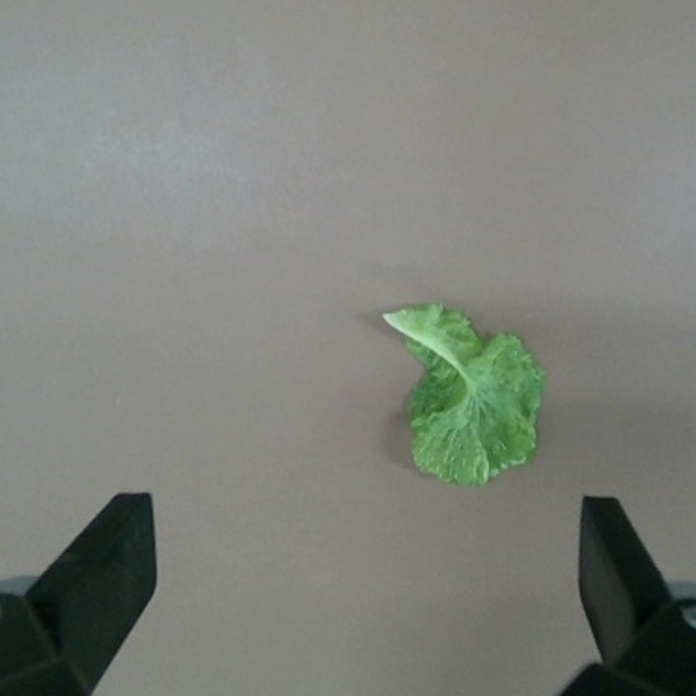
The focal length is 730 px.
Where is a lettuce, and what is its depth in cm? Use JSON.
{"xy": [478, 392], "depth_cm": 59.5}
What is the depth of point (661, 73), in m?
0.60
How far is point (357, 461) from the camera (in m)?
0.61
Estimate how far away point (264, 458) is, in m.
0.60
